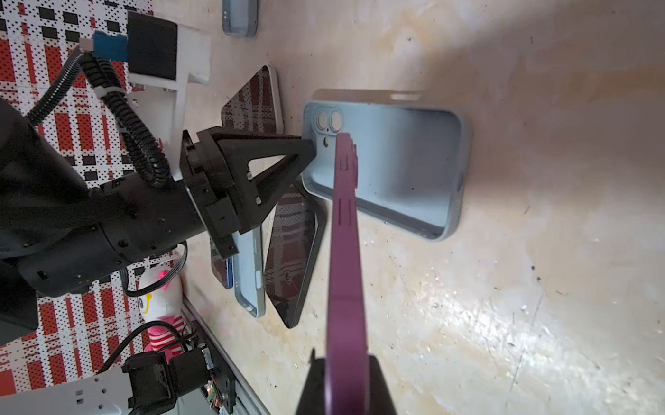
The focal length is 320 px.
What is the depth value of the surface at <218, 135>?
0.249 metres.
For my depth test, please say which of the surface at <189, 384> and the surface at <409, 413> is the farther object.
The surface at <189, 384>.
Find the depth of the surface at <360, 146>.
0.238 metres.
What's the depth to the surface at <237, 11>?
0.364 metres.
